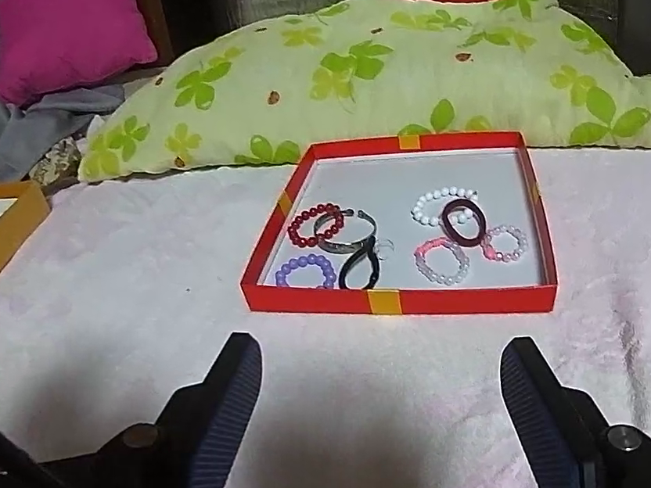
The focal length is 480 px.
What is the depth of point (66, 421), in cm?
32.7
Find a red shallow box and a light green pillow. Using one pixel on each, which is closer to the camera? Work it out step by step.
Red shallow box: pixel (535, 298), depth ≈ 36.2 cm
Light green pillow: pixel (366, 65), depth ≈ 61.9 cm
Compare the depths: 36.2 < 61.9
Closer: red shallow box
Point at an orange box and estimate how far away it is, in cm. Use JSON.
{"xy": [5, 231], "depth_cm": 55.3}
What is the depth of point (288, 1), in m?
1.123
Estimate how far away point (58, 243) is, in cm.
56.1
